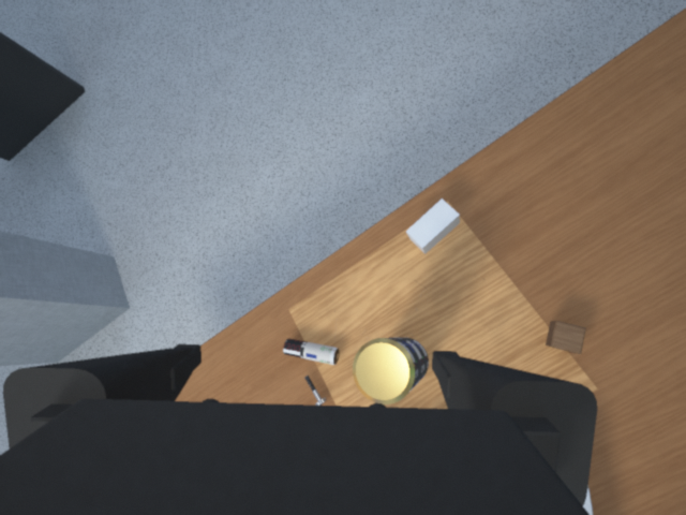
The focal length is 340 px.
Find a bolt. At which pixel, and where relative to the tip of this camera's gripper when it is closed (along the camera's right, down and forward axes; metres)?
(315, 392), offset (-0.024, 0.131, 0.301)

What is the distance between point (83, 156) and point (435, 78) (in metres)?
1.900

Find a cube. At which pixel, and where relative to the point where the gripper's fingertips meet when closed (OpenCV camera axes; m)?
(566,337), offset (0.230, 0.043, 0.214)

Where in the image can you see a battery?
(311, 351)

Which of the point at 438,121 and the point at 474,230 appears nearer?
the point at 474,230

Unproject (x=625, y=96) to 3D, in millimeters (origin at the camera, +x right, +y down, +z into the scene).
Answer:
(323, -185, 390)

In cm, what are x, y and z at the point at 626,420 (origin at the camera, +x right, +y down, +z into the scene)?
(27.4, 15.7, 32.9)

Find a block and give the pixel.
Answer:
[433, 225]

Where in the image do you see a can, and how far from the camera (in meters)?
(389,368), 0.280 meters

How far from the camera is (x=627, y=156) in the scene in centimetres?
37.6

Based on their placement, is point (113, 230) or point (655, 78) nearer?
point (655, 78)

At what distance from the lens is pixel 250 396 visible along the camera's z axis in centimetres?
46.1

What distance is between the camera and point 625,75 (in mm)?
395

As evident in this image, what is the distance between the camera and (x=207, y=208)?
152.3cm

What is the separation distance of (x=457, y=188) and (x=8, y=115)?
2.621m

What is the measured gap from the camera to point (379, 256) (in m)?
0.443

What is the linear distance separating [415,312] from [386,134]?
1050 mm

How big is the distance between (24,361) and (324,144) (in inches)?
62.38

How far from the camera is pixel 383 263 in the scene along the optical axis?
440 mm

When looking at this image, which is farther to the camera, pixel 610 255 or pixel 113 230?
pixel 113 230

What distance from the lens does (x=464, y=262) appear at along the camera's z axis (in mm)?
407

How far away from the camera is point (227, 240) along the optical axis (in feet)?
4.752
